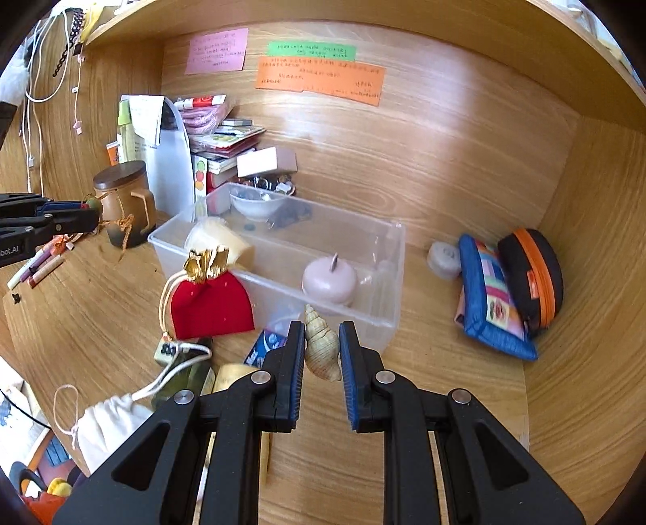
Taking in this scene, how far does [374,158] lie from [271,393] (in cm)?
36.5

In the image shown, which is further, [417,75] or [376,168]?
[376,168]

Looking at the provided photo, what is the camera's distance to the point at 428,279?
1.158 ft

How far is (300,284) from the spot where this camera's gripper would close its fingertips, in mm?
178

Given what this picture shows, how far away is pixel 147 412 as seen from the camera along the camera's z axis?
0.13 meters

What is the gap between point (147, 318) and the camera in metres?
0.23

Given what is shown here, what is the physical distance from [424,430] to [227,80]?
516 millimetres

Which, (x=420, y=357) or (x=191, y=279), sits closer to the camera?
(x=191, y=279)

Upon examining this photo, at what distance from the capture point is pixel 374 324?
0.602ft

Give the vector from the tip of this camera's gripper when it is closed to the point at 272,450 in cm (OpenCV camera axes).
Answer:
(-3.8, 10.9, 3.0)

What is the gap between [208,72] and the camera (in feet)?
1.08

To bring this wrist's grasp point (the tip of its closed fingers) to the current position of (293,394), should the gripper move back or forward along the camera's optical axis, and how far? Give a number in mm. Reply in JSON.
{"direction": "back", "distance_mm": 53}

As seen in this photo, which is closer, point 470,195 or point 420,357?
point 420,357

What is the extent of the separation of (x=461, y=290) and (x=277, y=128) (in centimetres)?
39.3

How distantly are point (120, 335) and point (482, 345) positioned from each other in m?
0.44

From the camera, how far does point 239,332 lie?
0.24 m

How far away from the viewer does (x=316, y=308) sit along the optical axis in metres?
0.19

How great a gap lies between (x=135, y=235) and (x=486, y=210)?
0.55 metres

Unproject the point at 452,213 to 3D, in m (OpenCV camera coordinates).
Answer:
(0.215, -0.089, 0.356)

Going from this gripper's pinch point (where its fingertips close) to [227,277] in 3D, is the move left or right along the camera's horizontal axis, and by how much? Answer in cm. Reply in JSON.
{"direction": "left", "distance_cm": 7.6}

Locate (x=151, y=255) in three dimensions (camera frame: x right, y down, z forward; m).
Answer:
(-0.242, -0.019, 0.303)

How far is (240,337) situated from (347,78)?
374 mm

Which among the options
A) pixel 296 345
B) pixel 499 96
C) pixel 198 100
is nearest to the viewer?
pixel 296 345

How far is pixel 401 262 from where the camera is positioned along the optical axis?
0.24 m

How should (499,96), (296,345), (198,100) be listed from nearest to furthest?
(296,345), (499,96), (198,100)

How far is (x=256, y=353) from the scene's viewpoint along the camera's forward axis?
221mm

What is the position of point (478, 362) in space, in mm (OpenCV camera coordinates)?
(197, 115, 247)
